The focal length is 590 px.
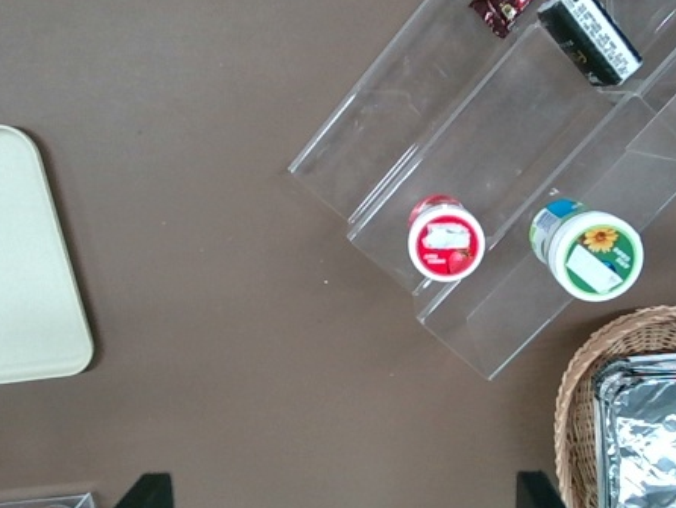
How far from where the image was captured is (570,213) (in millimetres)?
382

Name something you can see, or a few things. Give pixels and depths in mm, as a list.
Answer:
- red-lidded bottle (446,238): 411 mm

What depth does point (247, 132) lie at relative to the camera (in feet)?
1.900

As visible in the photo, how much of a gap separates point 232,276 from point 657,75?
424 millimetres

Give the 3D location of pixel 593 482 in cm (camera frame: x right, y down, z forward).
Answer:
(25.8, 23.2, 56.2)

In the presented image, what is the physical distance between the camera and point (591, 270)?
346 mm

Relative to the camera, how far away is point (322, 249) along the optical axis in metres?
0.598

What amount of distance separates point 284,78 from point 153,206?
7.26 inches

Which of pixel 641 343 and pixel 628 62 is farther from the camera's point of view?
pixel 641 343

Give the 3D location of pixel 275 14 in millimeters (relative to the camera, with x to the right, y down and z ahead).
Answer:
(-57, -221, 552)

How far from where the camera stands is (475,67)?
542mm

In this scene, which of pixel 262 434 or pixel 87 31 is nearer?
pixel 87 31

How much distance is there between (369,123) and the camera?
56.5 cm

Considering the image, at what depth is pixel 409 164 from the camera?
1.860 feet

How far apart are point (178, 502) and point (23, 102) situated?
0.461m

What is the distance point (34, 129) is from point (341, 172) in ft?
1.002

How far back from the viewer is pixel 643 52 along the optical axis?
1.671 feet

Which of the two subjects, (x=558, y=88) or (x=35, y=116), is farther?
(x=35, y=116)
